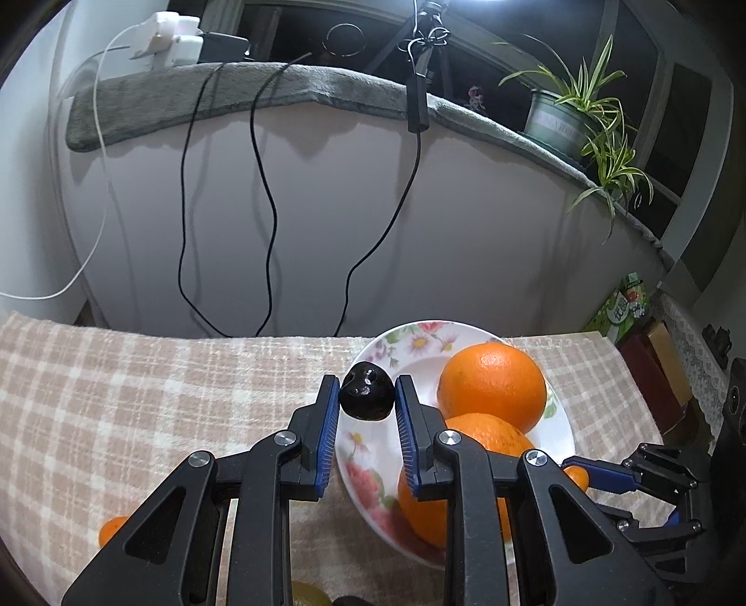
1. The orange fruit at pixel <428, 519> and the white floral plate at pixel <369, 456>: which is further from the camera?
white floral plate
